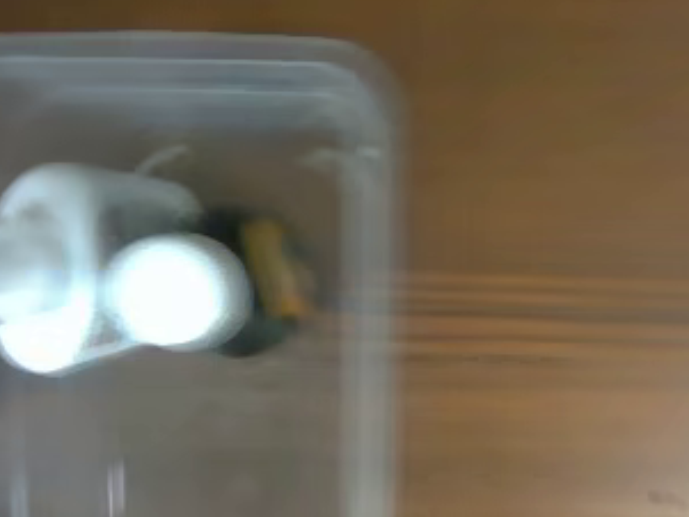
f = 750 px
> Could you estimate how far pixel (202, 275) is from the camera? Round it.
Approx. 8 in.
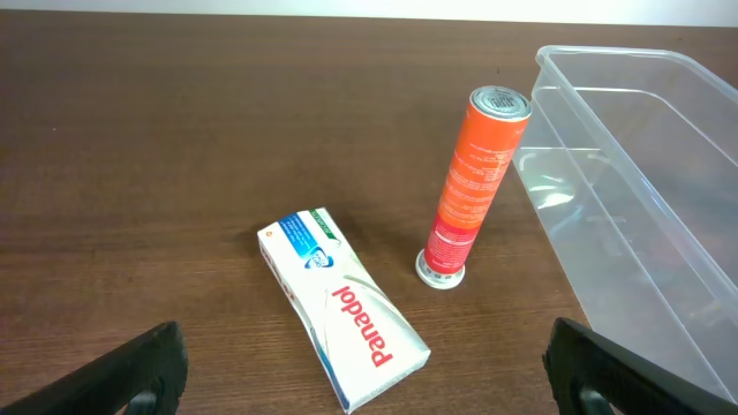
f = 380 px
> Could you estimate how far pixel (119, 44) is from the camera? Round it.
Approx. 18 in.
